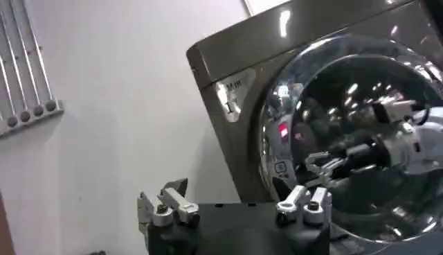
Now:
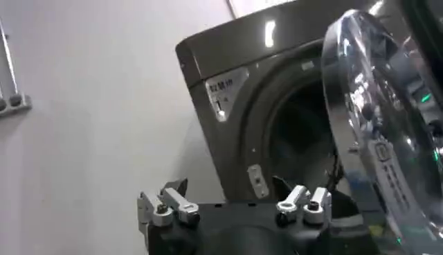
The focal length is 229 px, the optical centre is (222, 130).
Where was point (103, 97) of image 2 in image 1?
[126, 99]
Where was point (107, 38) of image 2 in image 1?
[127, 43]
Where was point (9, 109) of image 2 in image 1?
[46, 114]
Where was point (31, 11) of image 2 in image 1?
[60, 23]
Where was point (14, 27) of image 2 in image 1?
[46, 39]
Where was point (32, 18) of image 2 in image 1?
[61, 29]
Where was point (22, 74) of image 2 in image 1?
[55, 82]
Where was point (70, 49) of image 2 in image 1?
[94, 56]
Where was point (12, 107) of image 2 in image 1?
[48, 111]
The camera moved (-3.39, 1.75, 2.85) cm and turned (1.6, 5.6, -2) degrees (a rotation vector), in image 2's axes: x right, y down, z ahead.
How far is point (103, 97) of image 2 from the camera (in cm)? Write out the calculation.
Match in image 1: (126, 99)
Lens distortion: small
Corrected for the turn = (126, 99) rotated by (-1.6, -5.6, 2) degrees = (100, 100)
Parallax in x = 100 - 103 = -3 px, too small to triangulate
Depth ≈ 141.0 cm
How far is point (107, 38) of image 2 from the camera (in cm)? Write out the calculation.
Match in image 1: (127, 43)
Lens distortion: small
Corrected for the turn = (127, 43) rotated by (-1.6, -5.6, 2) degrees = (104, 43)
Parallax in y = 43 - 38 = 5 px, too small to triangulate
Depth ≈ 146.2 cm
